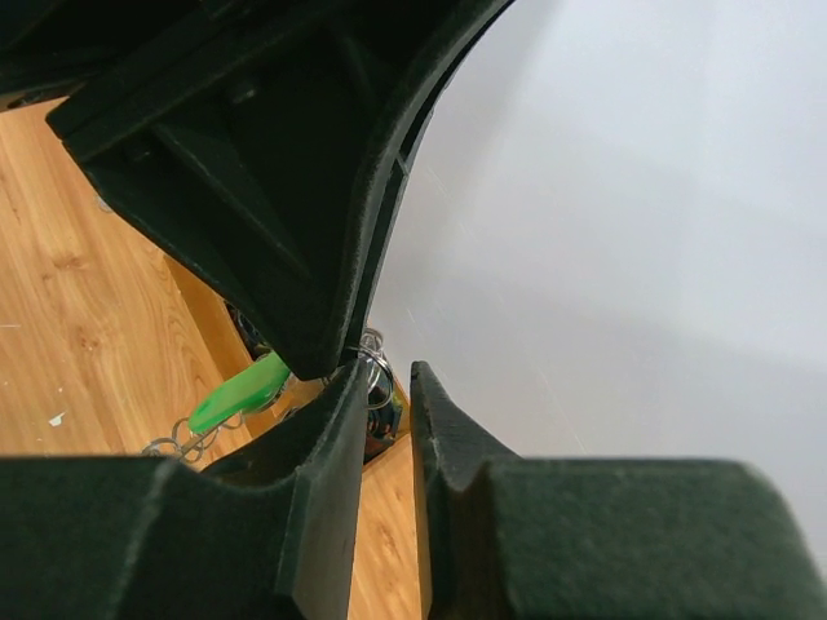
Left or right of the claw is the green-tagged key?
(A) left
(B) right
(A)
